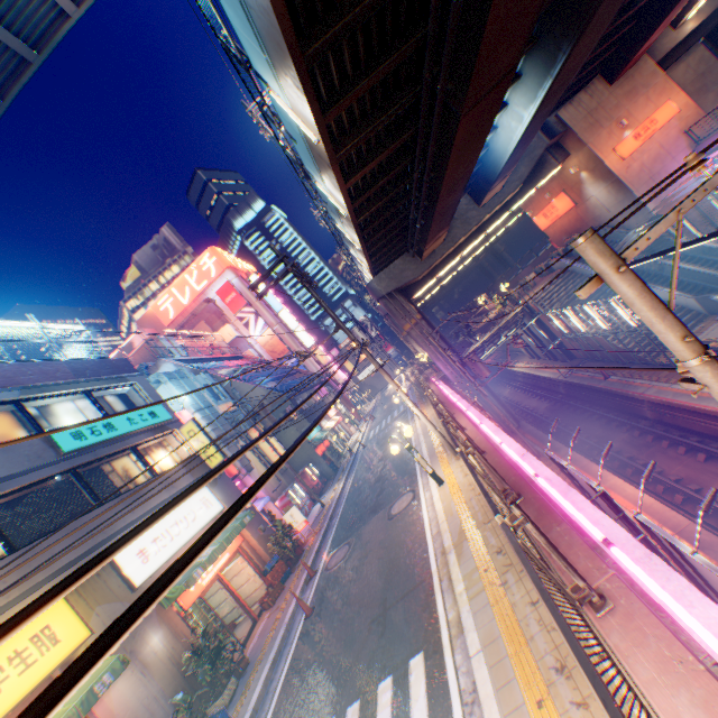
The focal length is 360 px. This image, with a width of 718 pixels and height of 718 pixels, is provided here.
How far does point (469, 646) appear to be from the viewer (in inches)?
222

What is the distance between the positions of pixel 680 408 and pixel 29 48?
109ft

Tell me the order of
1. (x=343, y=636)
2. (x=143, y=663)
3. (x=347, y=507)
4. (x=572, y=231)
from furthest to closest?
1. (x=572, y=231)
2. (x=347, y=507)
3. (x=143, y=663)
4. (x=343, y=636)

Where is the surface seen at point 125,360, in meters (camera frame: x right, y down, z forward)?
(-11.51, 0.08, 17.67)

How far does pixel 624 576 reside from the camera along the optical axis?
4.71 m

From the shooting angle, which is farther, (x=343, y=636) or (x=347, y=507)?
(x=347, y=507)

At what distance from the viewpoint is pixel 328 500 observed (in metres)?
22.2

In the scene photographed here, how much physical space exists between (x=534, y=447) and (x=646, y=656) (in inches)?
845

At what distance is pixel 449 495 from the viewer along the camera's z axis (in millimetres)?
10562

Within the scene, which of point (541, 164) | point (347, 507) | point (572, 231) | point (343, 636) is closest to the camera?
point (343, 636)

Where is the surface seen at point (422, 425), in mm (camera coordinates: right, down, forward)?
(3589, 3780, 20328)

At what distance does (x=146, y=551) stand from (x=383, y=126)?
15.1 metres

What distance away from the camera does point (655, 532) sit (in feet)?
18.7

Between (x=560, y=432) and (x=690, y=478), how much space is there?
9622 mm

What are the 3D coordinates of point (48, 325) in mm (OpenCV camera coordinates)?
(-13258, -1415, 15344)

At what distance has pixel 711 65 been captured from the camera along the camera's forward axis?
26.0m

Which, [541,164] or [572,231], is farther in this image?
[572,231]

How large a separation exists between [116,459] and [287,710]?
10.6 m

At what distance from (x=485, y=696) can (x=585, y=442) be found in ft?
64.9

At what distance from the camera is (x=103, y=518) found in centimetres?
1129

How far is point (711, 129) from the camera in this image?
23.5 metres

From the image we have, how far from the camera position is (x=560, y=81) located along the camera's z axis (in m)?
14.1

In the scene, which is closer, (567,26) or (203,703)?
(203,703)
